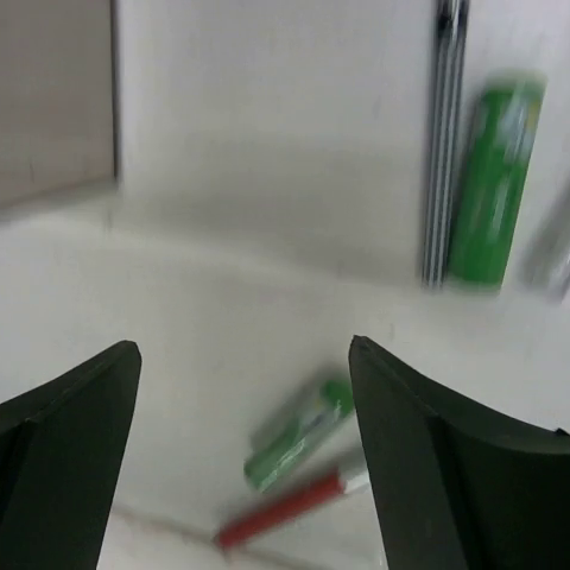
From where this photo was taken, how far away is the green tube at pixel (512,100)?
Around 139 millimetres

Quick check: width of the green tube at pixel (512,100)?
Around 18 millimetres

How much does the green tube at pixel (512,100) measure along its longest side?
Around 71 millimetres

